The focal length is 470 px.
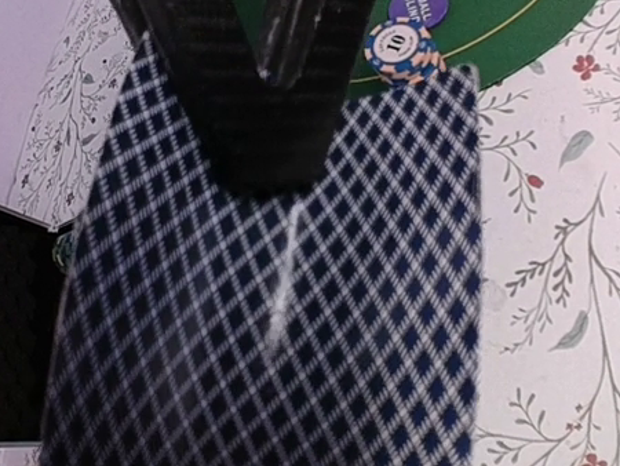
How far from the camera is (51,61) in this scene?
58.1 centimetres

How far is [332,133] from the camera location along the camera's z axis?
0.072 m

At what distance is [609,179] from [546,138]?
47 millimetres

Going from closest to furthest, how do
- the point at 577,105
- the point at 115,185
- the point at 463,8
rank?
1. the point at 115,185
2. the point at 577,105
3. the point at 463,8

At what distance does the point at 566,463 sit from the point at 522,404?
0.044 meters

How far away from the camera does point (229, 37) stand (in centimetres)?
6.0

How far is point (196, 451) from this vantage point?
6.3cm

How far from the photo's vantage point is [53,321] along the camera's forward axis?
380 mm

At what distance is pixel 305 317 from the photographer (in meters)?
0.067

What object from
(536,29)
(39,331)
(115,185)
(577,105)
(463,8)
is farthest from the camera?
(39,331)

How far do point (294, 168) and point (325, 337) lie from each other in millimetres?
25

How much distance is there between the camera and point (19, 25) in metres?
0.531

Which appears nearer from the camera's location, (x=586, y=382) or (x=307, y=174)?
(x=307, y=174)

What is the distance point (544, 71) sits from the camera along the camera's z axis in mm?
264

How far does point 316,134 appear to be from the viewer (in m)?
0.071

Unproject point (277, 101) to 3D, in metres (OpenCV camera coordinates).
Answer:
(-0.005, -0.019, 0.066)

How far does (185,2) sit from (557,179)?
251mm

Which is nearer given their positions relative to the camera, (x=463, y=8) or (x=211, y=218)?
(x=211, y=218)

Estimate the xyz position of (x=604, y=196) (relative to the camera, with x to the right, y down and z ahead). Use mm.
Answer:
(169, -17, 233)

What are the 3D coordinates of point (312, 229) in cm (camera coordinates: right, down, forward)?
(0.0, -0.1, 7.1)

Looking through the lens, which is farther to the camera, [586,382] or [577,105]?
[577,105]
